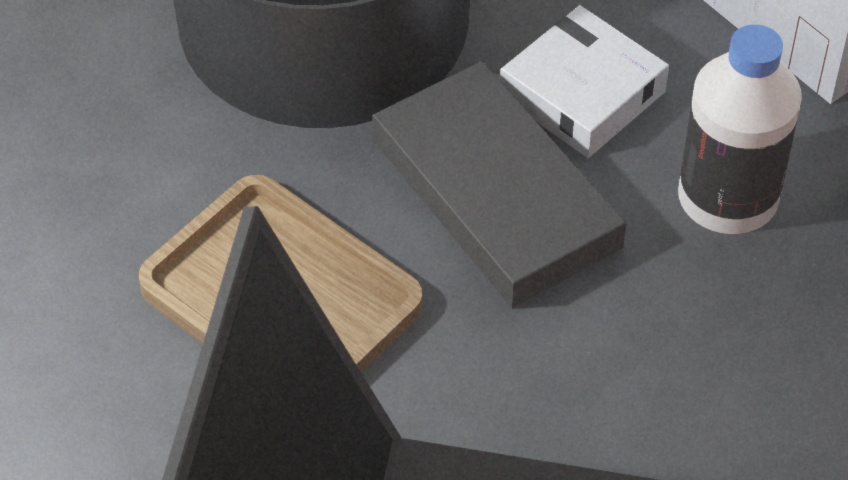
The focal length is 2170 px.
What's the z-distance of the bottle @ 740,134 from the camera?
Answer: Roughly 1.26 m
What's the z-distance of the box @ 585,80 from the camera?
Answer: Roughly 1.38 m
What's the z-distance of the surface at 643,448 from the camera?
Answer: Roughly 1.25 m
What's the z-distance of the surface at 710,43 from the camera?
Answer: Roughly 1.43 m
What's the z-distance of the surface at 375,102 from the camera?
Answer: Roughly 1.38 m
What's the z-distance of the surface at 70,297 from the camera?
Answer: Roughly 1.31 m
